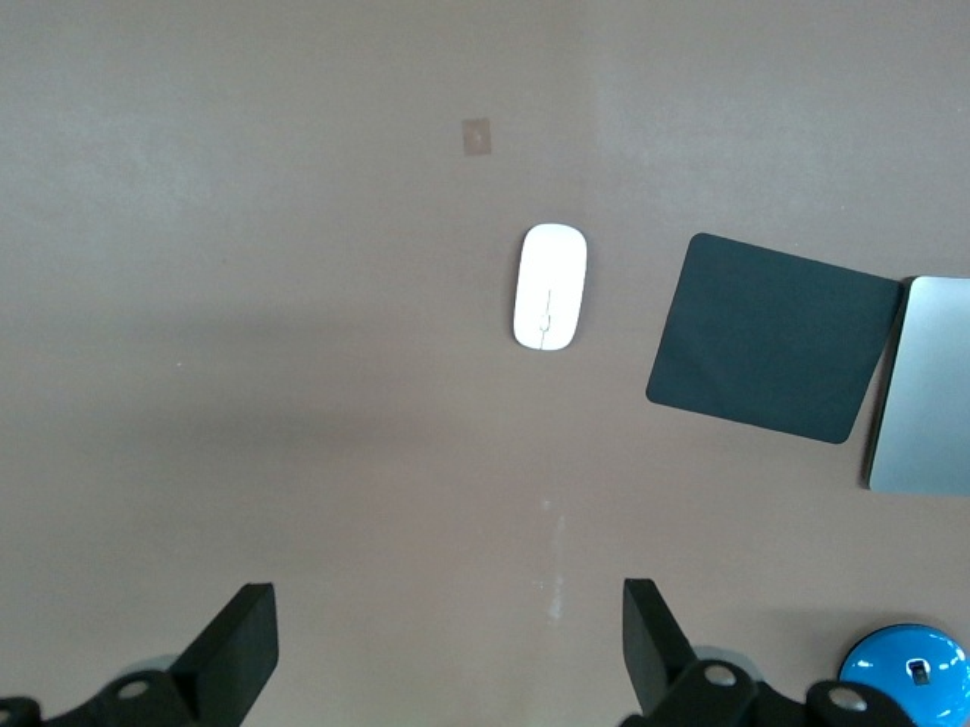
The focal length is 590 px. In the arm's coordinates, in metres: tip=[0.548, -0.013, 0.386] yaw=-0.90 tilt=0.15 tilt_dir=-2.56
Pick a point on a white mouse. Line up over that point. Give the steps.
White mouse: pixel (553, 249)
Going straight down, the gripper lands at: (483, 334)
Error right in the picture ≈ 0.064 m
Error up in the picture ≈ 0.078 m
Picture right, in the arm's axes = (cos(yaw), sin(yaw)) = (cos(-0.90), sin(-0.90)) = (0.622, -0.783)
Picture up, in the arm's axes = (-sin(yaw), cos(yaw)) = (0.783, 0.622)
Move = error right * picture right + error up * picture up = 0.064 * (0.622, -0.783) + 0.078 * (0.783, 0.622) = (0.101, -0.002) m
Target = tip + move = (0.548, -0.013) + (0.101, -0.002) = (0.649, -0.015) m
Distance to move = sqrt(0.101^2 + (-0.002)^2) = 0.101 m
Lined up to begin with (within 0.02 m)? 0.101 >= 0.02, so no
